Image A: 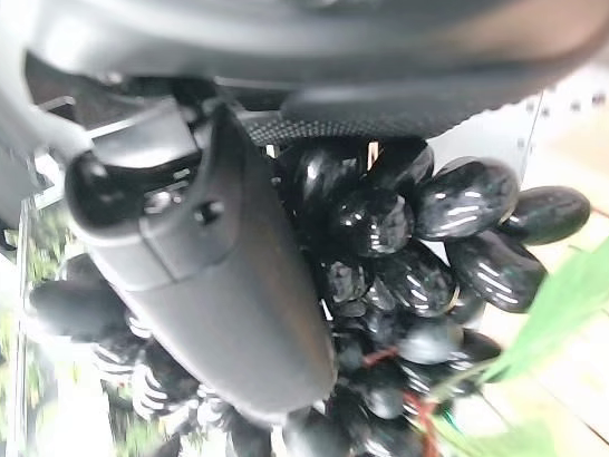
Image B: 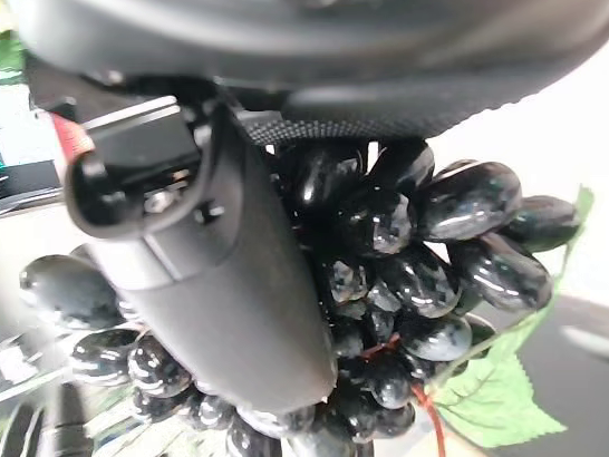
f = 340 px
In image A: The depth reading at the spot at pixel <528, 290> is 9.8 centimeters.
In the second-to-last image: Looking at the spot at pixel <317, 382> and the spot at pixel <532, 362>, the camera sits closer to the spot at pixel <317, 382>.
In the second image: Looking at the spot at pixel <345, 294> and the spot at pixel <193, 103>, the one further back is the spot at pixel <345, 294>.
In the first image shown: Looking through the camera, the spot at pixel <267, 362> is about 7.5 centimeters away.
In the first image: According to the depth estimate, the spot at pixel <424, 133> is 8.1 centimeters from the camera.
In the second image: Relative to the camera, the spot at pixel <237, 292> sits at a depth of 6.2 centimeters.
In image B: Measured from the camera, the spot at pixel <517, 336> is 15.5 centimeters away.
